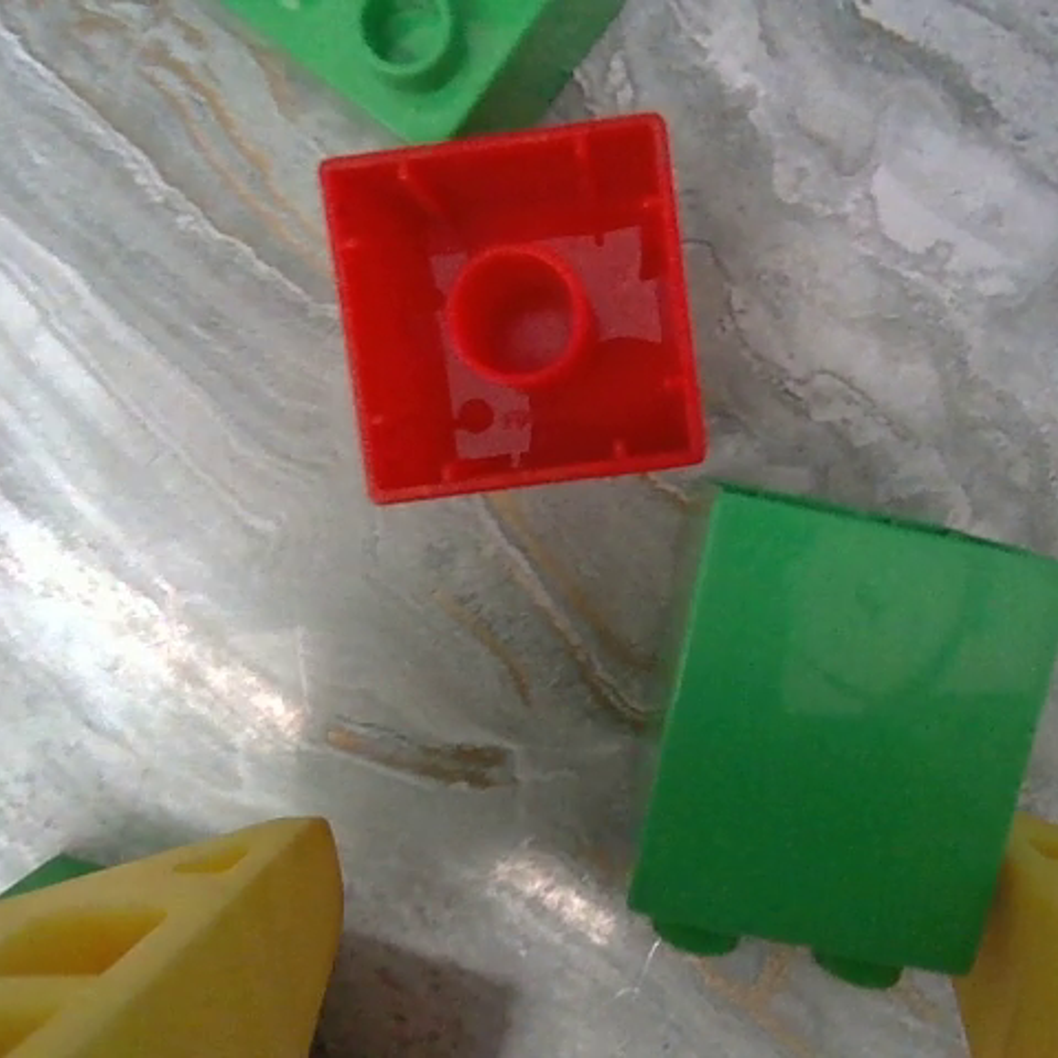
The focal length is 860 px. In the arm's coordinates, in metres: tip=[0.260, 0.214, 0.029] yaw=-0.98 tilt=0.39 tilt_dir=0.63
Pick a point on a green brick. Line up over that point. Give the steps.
Green brick: pixel (858, 684)
Going straight down, the gripper lands at: (638, 855)
Offset right in the image ~ 0.019 m
Offset up in the image ~ 0.023 m
Image right, in the arm's axes = (cos(yaw), sin(yaw)) = (cos(-0.98), sin(-0.98)) = (0.557, -0.830)
Image up, in the arm's axes = (-sin(yaw), cos(yaw)) = (0.830, 0.557)
Move = offset right * image right + offset up * image up = 0.019 * (0.557, -0.830) + 0.023 * (0.830, 0.557) = (0.030, -0.003) m
Goal = tip + move = (0.260, 0.214) + (0.030, -0.003) = (0.290, 0.211) m
Distance to move = sqrt(0.030**2 + (-0.003)**2) = 0.030 m
Lined up already (within 0.02 m)? 0.030 >= 0.02, so no
